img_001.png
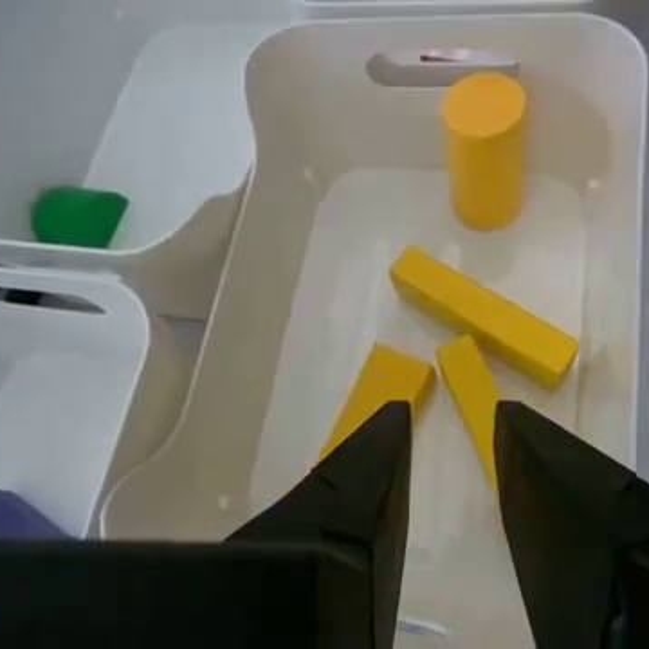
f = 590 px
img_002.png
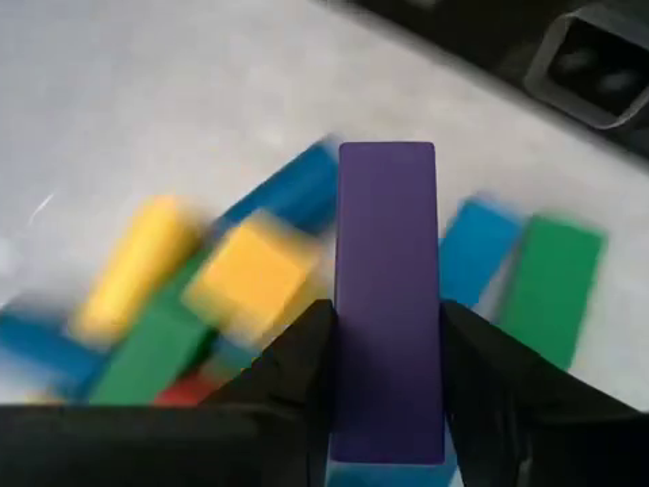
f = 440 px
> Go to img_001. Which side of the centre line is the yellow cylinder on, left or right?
right
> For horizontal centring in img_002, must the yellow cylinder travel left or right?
right
